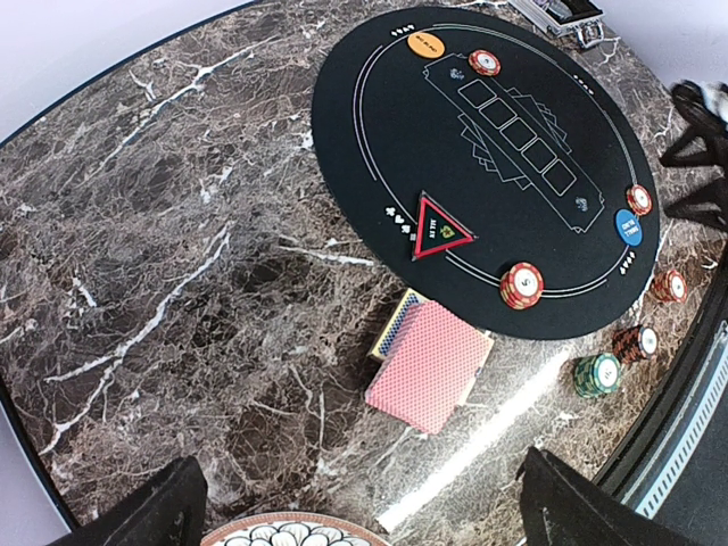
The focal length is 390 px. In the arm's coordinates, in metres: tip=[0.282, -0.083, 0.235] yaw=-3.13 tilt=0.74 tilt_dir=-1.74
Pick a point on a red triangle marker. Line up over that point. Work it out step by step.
Red triangle marker: pixel (440, 232)
Where the gripper would land: (317, 424)
Offset right in the image ≈ 0.113 m
Offset up in the image ≈ 0.170 m
Image right, in the arm's axes = (cos(yaw), sin(yaw)) = (cos(-3.13), sin(-3.13)) = (-1.000, -0.012)
Image up, in the arm's axes = (-sin(yaw), cos(yaw)) = (0.012, -1.000)
Move = offset right × image right + offset up × image up = 0.113 × (-1.000, -0.012) + 0.170 × (0.012, -1.000) = (-0.111, -0.171) m
Target = tip + move = (0.282, -0.083) + (-0.111, -0.171) = (0.171, -0.254) m
Distance to move = √((-0.111)² + (-0.171)²) = 0.204 m
Lined up already (within 0.02 m)? 0.204 ≥ 0.02, so no
